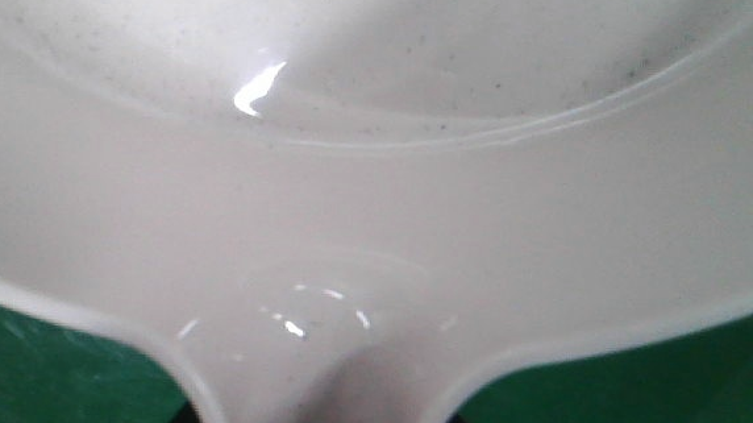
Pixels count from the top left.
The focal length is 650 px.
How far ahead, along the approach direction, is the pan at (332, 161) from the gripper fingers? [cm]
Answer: Approximately 2.5 centimetres.
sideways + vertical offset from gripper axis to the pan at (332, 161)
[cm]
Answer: 0.4 centimetres to the right / 4.1 centimetres up.
